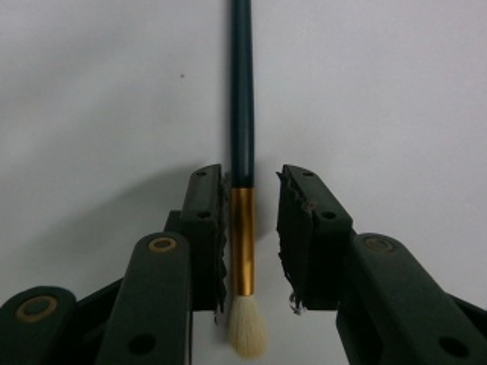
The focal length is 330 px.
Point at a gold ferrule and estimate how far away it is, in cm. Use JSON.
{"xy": [241, 195], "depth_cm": 10.5}
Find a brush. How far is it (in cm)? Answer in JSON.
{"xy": [248, 335], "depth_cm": 11.3}
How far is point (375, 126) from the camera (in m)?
0.120
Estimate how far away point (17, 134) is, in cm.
10.5
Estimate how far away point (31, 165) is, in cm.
10.6
